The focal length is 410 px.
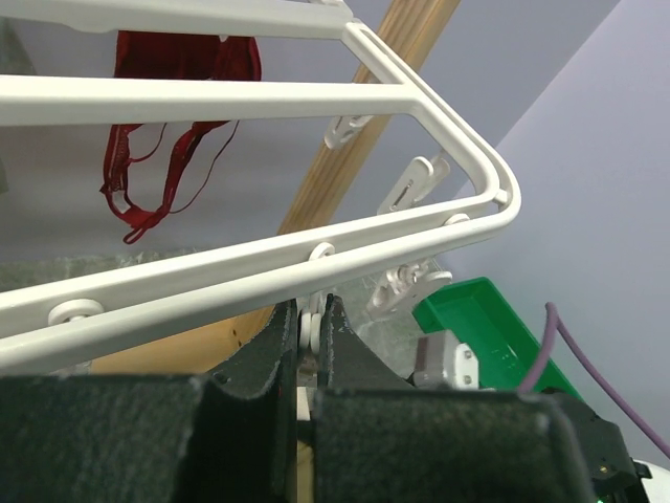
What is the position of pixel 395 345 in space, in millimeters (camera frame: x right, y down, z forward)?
(118, 175, 788)

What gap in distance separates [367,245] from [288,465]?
85 mm

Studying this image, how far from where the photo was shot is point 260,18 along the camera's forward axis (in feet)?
0.751

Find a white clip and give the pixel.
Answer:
(309, 330)

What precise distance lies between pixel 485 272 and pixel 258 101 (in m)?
0.917

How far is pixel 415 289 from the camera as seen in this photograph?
0.625ft

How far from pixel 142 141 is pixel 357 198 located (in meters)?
0.455

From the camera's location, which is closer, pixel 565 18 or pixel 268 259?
pixel 268 259

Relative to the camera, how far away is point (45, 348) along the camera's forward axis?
90 mm

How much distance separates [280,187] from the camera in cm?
71.9

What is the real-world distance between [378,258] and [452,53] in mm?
633

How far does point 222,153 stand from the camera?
0.604 m

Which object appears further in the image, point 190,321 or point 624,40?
point 624,40

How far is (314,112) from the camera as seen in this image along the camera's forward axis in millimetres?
189

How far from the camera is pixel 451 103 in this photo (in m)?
0.747

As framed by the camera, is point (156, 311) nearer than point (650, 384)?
Yes

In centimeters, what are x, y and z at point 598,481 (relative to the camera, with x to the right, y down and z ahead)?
(16.6, 14.3, 25.5)

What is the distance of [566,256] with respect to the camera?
837 mm
